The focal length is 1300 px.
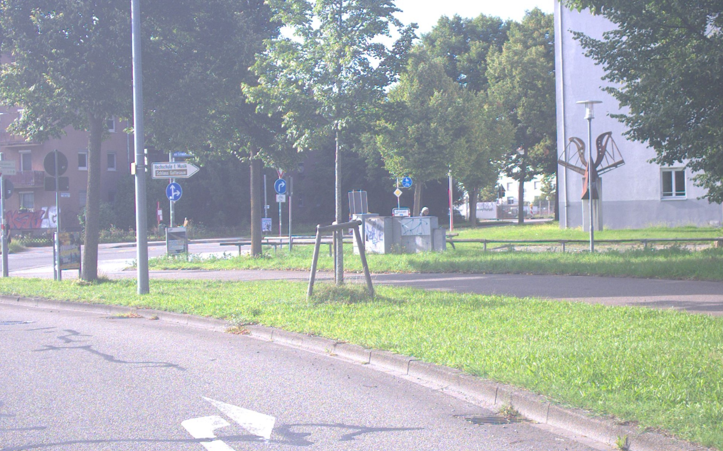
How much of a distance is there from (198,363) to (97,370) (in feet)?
3.50

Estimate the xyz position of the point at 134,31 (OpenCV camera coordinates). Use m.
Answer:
(-4.21, -3.57, 24.05)

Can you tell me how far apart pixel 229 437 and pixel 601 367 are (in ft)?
11.0

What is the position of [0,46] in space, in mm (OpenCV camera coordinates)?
(-7055, -3484, 25341)

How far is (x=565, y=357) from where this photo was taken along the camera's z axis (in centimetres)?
1134

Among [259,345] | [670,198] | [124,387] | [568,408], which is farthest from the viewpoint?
[670,198]

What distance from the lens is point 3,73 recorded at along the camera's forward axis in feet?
96.0

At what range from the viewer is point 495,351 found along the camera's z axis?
472 inches

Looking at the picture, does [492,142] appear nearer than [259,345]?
No

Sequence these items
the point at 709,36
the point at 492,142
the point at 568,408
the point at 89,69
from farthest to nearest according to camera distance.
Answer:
the point at 492,142
the point at 709,36
the point at 89,69
the point at 568,408

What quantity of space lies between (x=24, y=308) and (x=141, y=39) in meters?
5.55

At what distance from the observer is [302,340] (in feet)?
50.0

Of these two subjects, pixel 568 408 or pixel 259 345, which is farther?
pixel 259 345

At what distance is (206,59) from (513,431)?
17967 mm

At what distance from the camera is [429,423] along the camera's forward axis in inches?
369

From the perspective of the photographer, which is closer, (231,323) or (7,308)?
(231,323)

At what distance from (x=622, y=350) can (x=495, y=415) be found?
234 centimetres

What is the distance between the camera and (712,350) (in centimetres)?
1138

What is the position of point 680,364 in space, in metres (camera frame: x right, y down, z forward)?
(2.62, 1.13, 10.69)

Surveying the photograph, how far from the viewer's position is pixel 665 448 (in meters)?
7.77

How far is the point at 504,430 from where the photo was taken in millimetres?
9074

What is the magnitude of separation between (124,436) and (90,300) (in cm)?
1359

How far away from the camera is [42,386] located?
37.7 feet
